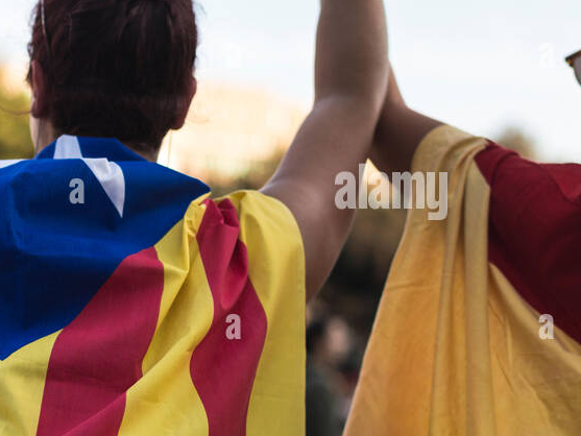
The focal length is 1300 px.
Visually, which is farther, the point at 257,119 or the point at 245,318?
the point at 257,119

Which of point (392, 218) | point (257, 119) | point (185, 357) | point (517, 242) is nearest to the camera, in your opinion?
point (185, 357)

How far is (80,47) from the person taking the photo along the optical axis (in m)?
2.02

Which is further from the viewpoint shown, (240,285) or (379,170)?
(379,170)

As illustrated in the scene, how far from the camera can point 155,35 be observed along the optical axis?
2.03 metres

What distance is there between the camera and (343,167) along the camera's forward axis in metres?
2.17

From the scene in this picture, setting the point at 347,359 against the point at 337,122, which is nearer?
the point at 337,122

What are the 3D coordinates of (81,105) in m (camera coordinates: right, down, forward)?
(-0.32, -0.17, 2.03)

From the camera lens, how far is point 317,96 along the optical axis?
2.28 meters

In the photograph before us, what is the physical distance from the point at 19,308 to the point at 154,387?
22 cm

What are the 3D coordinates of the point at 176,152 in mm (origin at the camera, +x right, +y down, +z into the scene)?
(-201, -116, 2349)

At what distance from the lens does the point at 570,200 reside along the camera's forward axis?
6.93 ft

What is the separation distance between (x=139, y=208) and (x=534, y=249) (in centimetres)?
67

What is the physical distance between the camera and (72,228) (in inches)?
74.6

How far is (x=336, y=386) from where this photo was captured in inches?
370

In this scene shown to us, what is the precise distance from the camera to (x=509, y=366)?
2.19 meters

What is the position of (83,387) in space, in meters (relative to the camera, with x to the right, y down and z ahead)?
(-0.28, 0.23, 1.81)

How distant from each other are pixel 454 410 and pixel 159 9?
85 cm

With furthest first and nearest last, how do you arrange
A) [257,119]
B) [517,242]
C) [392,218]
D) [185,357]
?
[257,119] → [392,218] → [517,242] → [185,357]

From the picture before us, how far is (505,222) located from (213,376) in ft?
2.04

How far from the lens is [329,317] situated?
957 cm

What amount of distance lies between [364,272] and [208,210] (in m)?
31.3

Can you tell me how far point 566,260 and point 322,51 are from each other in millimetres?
557
